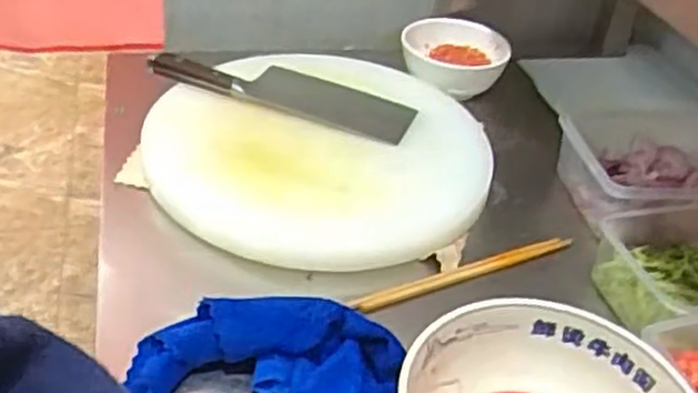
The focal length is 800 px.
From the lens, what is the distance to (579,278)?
2.565 ft

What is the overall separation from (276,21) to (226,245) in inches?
18.61

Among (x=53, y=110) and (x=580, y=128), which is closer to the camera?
(x=580, y=128)

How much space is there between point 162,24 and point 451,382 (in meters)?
0.743

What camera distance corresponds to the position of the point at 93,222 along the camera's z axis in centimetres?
205.6

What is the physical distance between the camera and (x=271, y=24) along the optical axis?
1126 millimetres

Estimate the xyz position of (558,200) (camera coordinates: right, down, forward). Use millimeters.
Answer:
(229, 4, 881)

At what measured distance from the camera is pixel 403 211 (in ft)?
2.582

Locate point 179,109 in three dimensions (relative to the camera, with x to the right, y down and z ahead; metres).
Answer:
(-0.190, -0.098, 0.892)

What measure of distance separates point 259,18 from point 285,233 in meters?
0.463

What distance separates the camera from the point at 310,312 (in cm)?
63.7

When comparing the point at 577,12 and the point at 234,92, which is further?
the point at 577,12

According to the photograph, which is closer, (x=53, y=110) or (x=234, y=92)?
(x=234, y=92)

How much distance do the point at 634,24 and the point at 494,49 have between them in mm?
241

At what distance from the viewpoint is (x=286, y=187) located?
0.824m

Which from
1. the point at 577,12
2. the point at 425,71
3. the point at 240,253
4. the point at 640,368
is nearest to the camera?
the point at 640,368

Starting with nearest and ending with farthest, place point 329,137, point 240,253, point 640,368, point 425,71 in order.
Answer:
point 640,368
point 240,253
point 329,137
point 425,71

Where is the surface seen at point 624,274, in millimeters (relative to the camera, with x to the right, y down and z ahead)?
(248, 70, 728)

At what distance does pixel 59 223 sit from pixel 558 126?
1.540 metres

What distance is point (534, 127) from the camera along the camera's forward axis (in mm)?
951

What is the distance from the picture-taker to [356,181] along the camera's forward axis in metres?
0.831

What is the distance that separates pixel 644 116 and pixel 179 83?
1.733 feet

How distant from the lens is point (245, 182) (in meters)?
0.824
